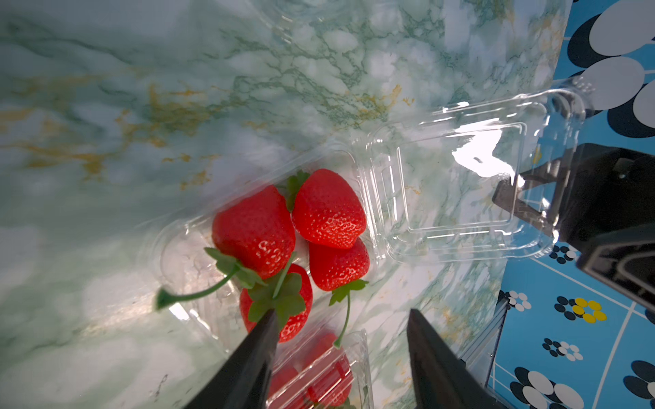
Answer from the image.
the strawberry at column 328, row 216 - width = 3.8 centimetres
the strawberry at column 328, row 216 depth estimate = 12.2 centimetres
